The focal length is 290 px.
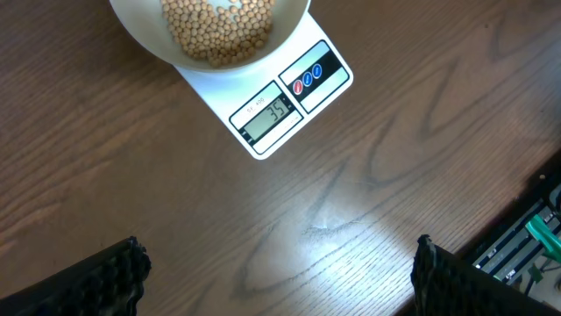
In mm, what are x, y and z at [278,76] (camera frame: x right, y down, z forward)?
(-5, -90, 317)

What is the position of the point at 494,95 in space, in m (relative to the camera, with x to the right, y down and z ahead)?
(0.277, -0.082, 0.368)

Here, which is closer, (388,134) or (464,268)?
(464,268)

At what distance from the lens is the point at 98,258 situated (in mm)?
77

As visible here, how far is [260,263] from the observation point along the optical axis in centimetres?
34.2

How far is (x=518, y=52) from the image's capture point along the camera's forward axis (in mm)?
370

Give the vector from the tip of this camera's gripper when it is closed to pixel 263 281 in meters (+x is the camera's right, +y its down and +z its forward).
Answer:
(-0.022, 0.115, 0.248)

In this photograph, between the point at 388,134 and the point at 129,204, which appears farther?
the point at 388,134

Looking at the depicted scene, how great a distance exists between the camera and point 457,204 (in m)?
0.37

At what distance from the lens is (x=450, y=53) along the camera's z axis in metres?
0.36

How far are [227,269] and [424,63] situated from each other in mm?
350

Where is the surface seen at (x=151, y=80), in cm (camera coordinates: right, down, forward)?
(-14.9, -8.8, 32.0)

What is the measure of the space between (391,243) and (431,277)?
29.5 centimetres

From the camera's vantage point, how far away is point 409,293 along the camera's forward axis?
365 mm

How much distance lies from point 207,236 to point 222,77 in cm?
18.2

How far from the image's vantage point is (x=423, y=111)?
0.36 m

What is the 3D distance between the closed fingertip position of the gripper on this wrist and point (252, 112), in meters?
0.24

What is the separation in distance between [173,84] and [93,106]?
0.297ft

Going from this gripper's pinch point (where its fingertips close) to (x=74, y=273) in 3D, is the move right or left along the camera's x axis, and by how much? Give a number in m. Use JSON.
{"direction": "left", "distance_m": 0.050}

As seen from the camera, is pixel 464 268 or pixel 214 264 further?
pixel 214 264

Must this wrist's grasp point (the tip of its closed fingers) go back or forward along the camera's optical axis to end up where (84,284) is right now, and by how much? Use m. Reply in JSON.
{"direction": "back", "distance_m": 0.026}

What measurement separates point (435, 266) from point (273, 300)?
301mm

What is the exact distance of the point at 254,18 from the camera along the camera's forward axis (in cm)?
28.5

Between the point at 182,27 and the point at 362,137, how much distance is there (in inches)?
9.18

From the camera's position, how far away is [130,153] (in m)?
0.32
